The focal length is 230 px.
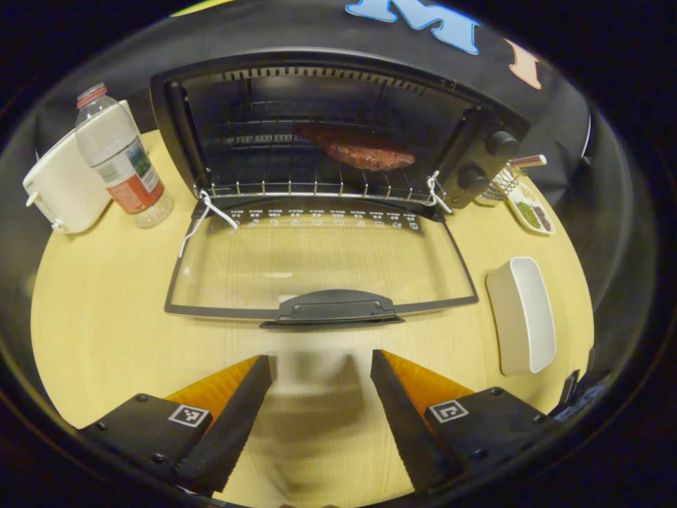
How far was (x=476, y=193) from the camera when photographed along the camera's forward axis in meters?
0.21

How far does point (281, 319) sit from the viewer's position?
0.15 meters

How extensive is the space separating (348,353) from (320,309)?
0.183ft

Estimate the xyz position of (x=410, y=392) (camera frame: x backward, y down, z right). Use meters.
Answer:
(-0.088, 0.077, 0.038)

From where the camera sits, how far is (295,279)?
197 mm

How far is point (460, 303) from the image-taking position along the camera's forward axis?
17.6 centimetres

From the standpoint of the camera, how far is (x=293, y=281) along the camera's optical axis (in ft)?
0.64

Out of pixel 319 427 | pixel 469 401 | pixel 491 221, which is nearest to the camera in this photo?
pixel 469 401

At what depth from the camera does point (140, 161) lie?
141 mm

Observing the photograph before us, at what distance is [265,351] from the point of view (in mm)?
162

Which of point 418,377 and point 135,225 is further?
point 135,225

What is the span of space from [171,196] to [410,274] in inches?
11.83

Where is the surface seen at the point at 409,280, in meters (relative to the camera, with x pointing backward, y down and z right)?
(-0.212, 0.029, 0.070)

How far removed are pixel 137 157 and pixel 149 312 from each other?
0.18 m

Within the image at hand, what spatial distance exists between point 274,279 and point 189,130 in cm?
17.9

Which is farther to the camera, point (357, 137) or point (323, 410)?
point (357, 137)

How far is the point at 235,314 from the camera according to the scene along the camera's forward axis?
145mm

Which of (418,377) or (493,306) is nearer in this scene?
(418,377)

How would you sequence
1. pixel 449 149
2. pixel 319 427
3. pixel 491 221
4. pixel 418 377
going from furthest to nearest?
1. pixel 491 221
2. pixel 449 149
3. pixel 319 427
4. pixel 418 377

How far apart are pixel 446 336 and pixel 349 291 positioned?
4.63 inches

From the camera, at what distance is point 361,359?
0.558ft

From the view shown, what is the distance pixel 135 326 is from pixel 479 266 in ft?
1.28

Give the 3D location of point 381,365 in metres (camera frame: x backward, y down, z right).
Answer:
(-0.123, 0.078, 0.029)
